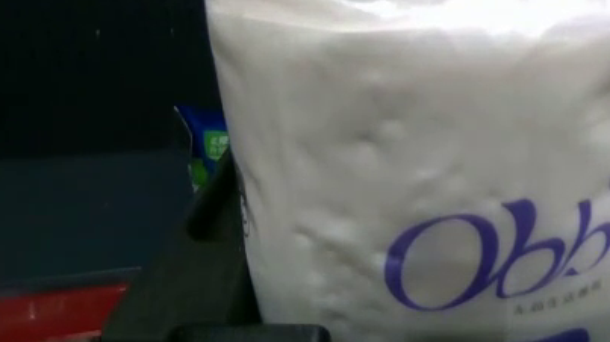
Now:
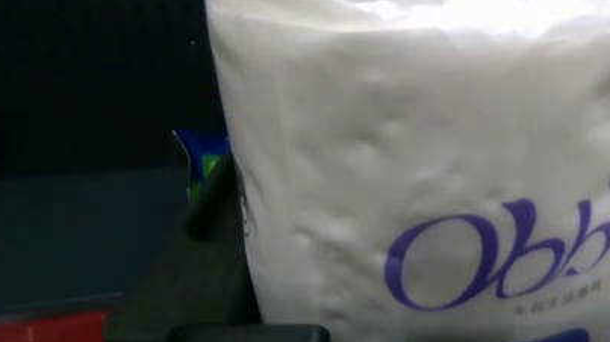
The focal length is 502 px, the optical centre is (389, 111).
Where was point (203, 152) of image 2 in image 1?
[205, 127]
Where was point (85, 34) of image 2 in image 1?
[84, 17]
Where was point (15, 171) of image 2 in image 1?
[15, 153]
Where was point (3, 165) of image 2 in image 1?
[3, 147]
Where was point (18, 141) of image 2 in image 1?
[18, 124]
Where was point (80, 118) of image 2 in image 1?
[80, 102]
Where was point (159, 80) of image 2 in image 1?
[158, 65]
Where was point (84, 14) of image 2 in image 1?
out of view
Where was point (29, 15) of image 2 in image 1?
out of view
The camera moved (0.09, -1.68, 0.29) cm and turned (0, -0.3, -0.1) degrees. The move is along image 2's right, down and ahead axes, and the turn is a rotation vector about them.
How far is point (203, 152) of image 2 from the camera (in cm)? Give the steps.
Match in image 1: (205, 127)
Lens distortion: small
Without the rotation = (205, 127) rotated by (0, 0.3, 0.1) degrees = (208, 127)
Parallax in y = 127 - 152 = -25 px
Pixels from centre = 127 - 111 = 16 px
Depth = (focal length * move down - pixels from centre * move ahead) / parallax = (502 * (-1.68) - 16 * 0.29) / (-25) = (-843.36 - 4.64) / (-25) = -848 / (-25) = 33.9 cm
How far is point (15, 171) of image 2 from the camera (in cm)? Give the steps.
Match in image 1: (15, 153)
Lens distortion: small
Without the rotation = (15, 153) rotated by (0, 0.3, 0.1) degrees = (19, 152)
Parallax in y = 152 - 171 = -19 px
Pixels from centre = 152 - 111 = 41 px
Depth = (focal length * move down - pixels from centre * move ahead) / parallax = (502 * (-1.68) - 41 * 0.29) / (-19) = (-843.36 - 11.89) / (-19) = -855.25 / (-19) = 45.0 cm
